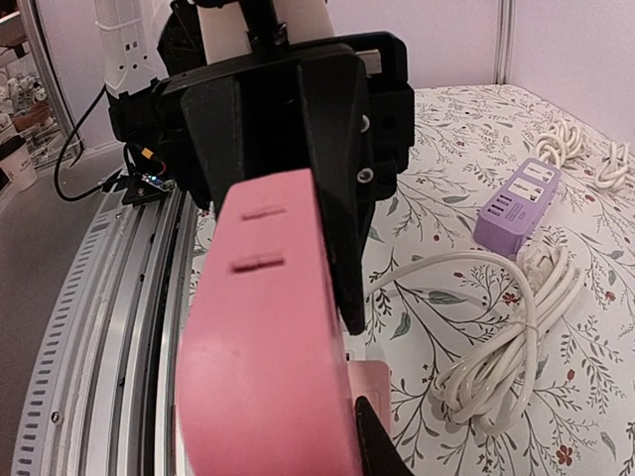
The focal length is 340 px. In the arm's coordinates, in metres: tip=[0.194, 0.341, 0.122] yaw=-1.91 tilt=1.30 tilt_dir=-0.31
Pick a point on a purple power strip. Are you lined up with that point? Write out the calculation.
Purple power strip: pixel (512, 213)
Going straight down, the gripper lands at: (322, 410)
Offset right in the picture ≈ 0.172 m
Offset up in the picture ≈ 0.189 m
Picture right, in the arm's axes = (cos(yaw), sin(yaw)) = (cos(-1.91), sin(-1.91)) = (-0.333, -0.943)
Picture up, in the arm's axes = (-sin(yaw), cos(yaw)) = (0.943, -0.333)
Move = offset right * picture right + offset up * picture up = 0.172 * (-0.333, -0.943) + 0.189 * (0.943, -0.333) = (0.121, -0.225) m
Target = tip + move = (0.194, 0.341) + (0.121, -0.225) = (0.315, 0.116) m
Length of the move = sqrt(0.121^2 + (-0.225)^2) = 0.255 m
Lined up (within 0.02 m)? 0.255 >= 0.02, so no
